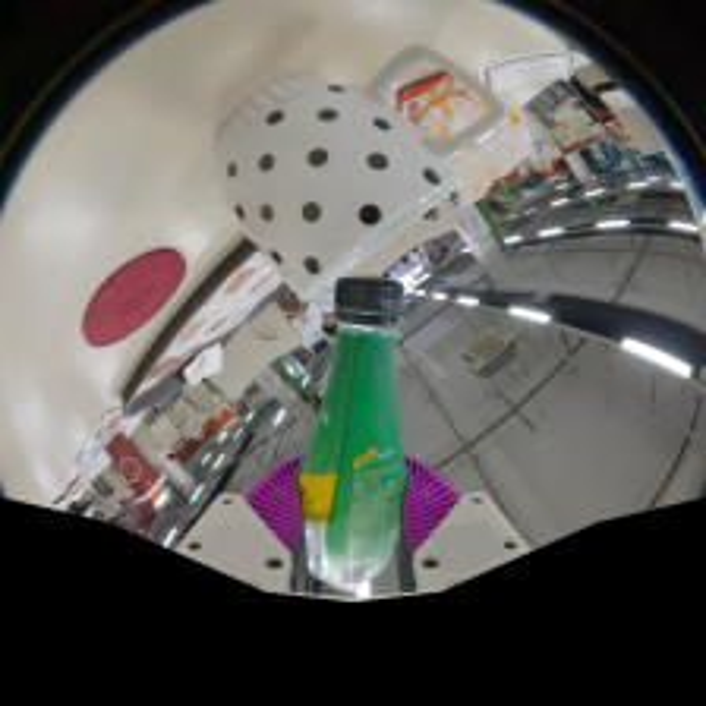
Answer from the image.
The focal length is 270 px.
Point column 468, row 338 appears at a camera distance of 5.6m.
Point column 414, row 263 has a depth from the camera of 7.3m.
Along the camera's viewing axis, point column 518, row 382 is 3.8m out.
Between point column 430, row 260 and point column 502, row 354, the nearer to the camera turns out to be point column 502, row 354.
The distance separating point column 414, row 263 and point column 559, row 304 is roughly 4.6m.
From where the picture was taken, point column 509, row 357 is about 3.8m away.
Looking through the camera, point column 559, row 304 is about 3.3m away.
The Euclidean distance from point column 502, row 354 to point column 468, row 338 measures 1.9m.
